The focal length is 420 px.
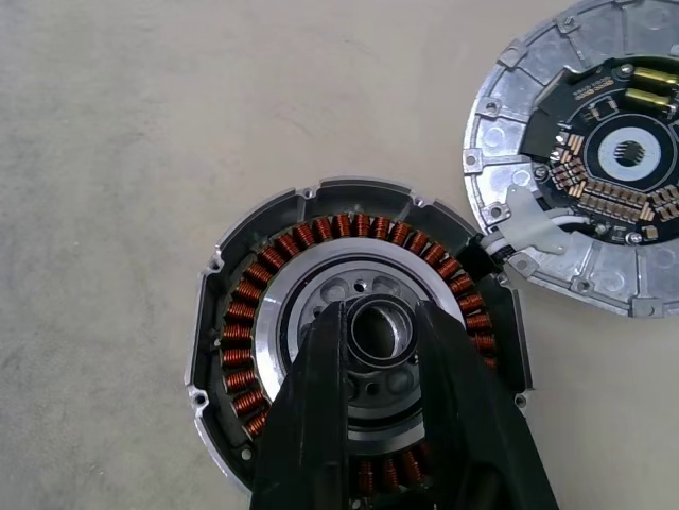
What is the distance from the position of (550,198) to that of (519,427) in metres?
0.081

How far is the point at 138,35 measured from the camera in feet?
0.524

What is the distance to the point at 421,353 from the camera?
85 millimetres

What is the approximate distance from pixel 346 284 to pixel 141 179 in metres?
0.079

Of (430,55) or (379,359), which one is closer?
(379,359)

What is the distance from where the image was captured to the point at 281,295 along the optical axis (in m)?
0.106

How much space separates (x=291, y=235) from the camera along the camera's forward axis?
0.378ft

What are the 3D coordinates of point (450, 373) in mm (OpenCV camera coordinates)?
(20, 20, 72)

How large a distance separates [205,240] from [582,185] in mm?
115

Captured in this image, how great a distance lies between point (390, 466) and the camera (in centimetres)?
9.4

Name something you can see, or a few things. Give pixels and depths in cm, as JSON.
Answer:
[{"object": "motor housing", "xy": [328, 198], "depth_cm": 12.2}, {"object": "lid", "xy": [605, 175], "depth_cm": 12.4}]

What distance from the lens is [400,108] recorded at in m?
0.160

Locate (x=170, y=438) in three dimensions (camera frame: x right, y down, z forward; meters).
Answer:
(-0.042, 0.048, 0.108)

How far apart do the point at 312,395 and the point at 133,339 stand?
73 mm

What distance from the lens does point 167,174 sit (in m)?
0.139

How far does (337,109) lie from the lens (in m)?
0.157

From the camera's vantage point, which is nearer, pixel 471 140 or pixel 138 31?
pixel 471 140

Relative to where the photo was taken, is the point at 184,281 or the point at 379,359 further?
the point at 184,281
